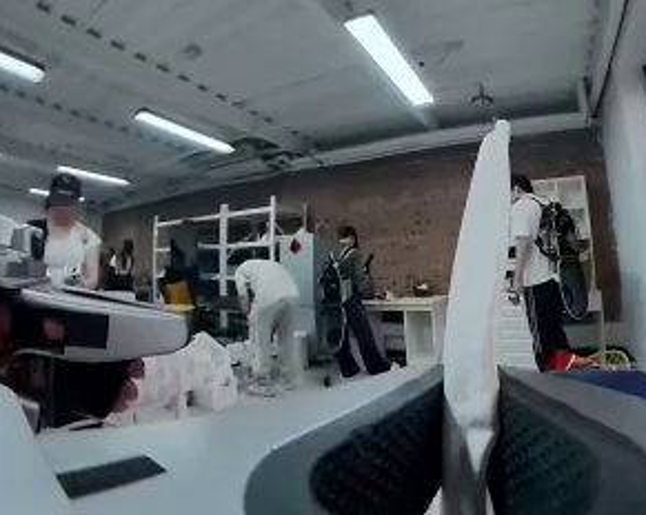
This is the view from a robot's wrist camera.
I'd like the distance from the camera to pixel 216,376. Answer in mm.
3106 mm
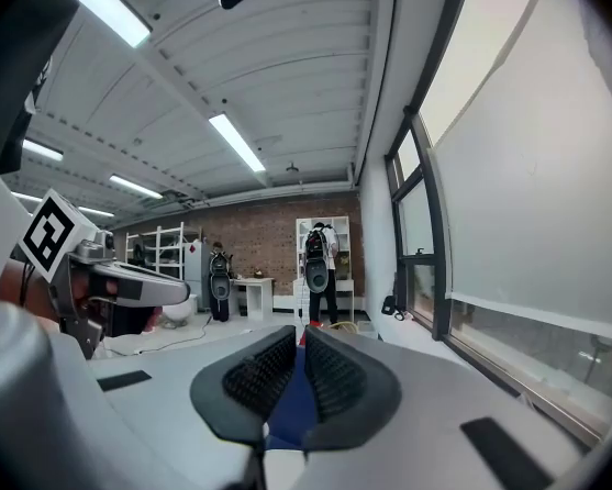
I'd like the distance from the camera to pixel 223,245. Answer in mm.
4012 mm
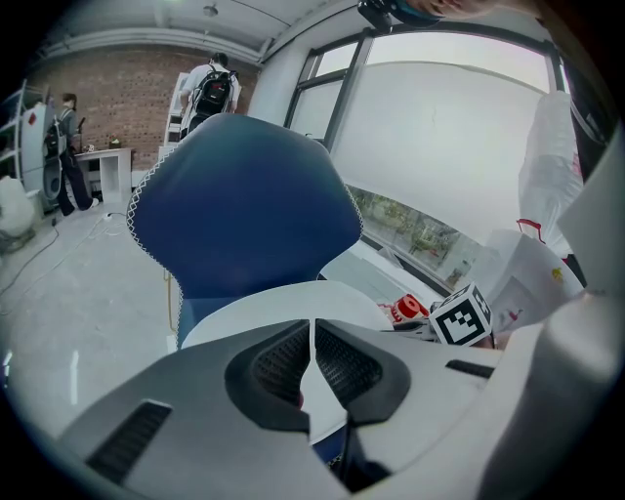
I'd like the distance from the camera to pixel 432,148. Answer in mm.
774 mm
